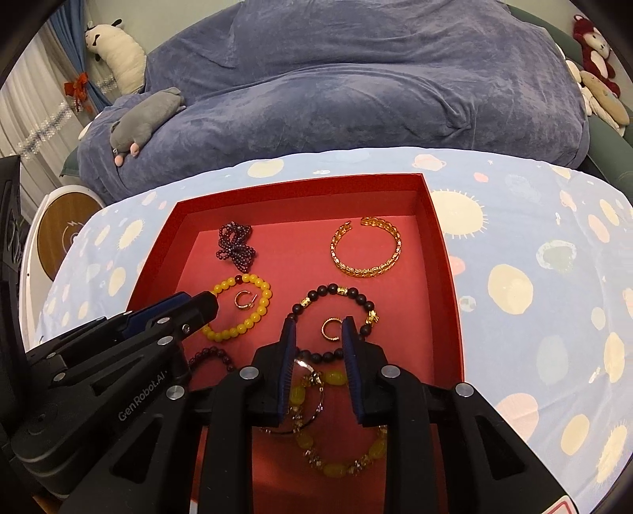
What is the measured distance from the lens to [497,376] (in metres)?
0.122

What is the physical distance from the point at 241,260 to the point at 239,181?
14.3 cm

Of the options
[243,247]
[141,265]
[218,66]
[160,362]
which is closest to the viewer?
[160,362]

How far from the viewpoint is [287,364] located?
0.087 meters

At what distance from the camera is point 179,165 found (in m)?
0.724

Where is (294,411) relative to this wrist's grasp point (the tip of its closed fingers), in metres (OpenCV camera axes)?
(-0.016, 0.056, 0.008)

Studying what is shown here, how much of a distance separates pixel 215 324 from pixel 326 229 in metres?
0.128

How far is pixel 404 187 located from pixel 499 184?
0.143 metres

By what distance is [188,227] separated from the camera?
0.241 meters

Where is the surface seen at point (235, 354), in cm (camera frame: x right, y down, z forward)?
(-6.3, 6.7, 17.3)

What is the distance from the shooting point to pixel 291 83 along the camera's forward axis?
658mm

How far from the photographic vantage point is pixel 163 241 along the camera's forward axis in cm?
20.6

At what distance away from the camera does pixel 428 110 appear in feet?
1.760

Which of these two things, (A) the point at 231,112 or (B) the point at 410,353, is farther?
(A) the point at 231,112

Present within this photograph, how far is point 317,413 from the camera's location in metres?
0.137

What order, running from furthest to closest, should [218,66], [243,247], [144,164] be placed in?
1. [218,66]
2. [144,164]
3. [243,247]

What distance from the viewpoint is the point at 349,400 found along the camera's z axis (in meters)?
0.140

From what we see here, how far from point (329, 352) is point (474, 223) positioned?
0.174m

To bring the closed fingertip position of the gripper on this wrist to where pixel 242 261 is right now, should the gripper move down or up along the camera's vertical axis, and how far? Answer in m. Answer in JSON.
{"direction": "up", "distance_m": 0.041}

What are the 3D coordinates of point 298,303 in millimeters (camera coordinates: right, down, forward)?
(-15, 28, 187)

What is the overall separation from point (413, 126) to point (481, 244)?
0.563 meters

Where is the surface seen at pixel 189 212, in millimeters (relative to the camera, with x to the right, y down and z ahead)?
(-137, -57, 232)

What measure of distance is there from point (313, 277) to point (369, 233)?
6.2cm

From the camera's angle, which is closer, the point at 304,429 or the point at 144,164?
the point at 304,429

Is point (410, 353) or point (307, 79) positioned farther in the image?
point (307, 79)

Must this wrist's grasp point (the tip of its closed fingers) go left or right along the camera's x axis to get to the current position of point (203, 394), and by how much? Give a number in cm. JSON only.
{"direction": "left", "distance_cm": 4.1}

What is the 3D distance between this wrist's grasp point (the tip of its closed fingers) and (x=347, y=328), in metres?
0.026
